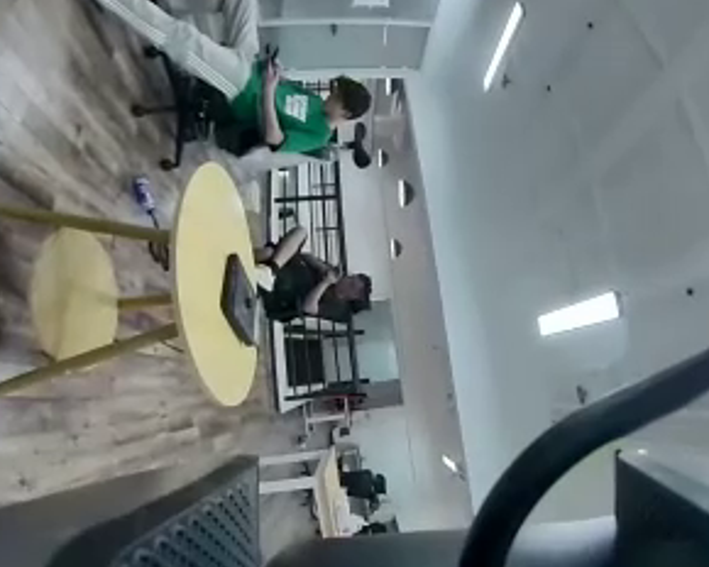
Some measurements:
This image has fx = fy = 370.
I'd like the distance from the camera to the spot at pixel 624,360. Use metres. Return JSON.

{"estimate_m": 3.09}

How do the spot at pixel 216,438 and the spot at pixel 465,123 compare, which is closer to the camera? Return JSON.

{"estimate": "spot at pixel 216,438"}

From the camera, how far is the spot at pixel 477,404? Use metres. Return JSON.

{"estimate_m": 4.33}

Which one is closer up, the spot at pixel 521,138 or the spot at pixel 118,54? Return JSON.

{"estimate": "spot at pixel 118,54"}

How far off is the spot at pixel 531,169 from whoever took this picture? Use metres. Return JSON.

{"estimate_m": 4.65}

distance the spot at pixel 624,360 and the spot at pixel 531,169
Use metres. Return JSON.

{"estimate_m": 2.92}

